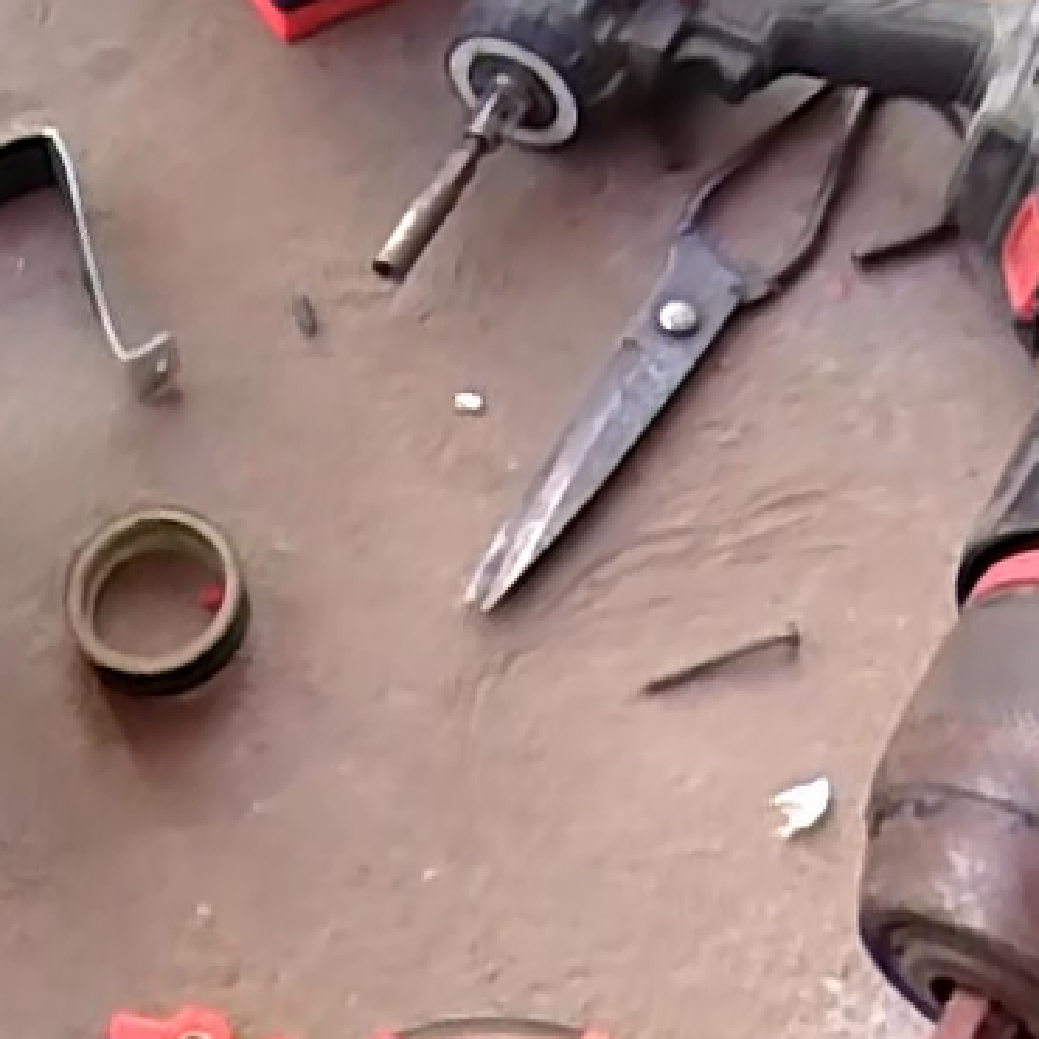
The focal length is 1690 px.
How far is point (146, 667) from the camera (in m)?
0.463
